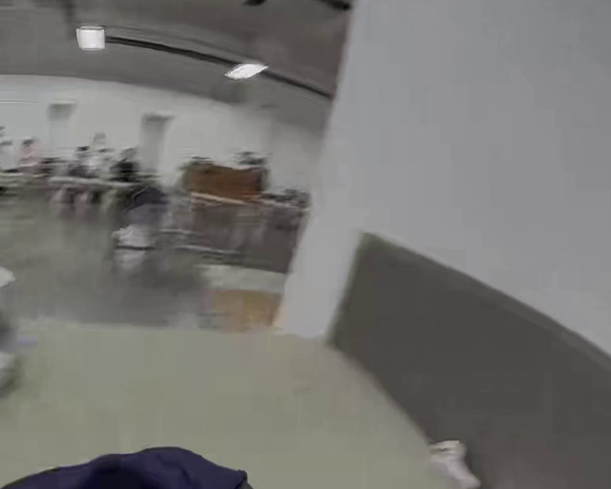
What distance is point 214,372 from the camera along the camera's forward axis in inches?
31.55

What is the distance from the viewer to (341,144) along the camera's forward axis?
58.69 inches

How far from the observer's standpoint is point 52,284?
2250mm

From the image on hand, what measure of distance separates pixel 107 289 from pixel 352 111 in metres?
2.14

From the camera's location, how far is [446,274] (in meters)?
0.89

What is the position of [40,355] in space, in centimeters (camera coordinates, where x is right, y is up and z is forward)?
(-57.3, -22.5, 62.1)

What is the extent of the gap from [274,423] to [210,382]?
0.597 feet

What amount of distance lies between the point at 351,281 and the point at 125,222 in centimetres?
231.4

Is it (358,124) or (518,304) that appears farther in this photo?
(358,124)

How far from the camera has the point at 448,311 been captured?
845 millimetres

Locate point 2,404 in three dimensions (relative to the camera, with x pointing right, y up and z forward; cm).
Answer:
(-51.8, -26.0, 43.2)

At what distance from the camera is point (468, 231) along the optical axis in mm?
917

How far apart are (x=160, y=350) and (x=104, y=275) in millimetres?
2324

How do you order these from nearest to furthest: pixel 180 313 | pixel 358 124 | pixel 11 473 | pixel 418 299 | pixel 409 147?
pixel 11 473
pixel 418 299
pixel 409 147
pixel 358 124
pixel 180 313

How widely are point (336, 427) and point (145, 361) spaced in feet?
1.52

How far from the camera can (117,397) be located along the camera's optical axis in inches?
23.02

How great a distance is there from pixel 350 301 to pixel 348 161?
574mm

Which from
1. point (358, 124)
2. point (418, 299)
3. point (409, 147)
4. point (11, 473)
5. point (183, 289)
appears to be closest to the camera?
point (11, 473)

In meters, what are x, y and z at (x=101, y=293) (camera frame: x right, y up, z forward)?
(-1.468, -0.317, 2.347)

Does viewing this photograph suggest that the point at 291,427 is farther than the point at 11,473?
Yes

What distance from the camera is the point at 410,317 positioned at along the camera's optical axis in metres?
0.94

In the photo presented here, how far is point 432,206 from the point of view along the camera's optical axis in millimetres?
1042

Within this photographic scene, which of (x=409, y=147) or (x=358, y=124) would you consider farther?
(x=358, y=124)
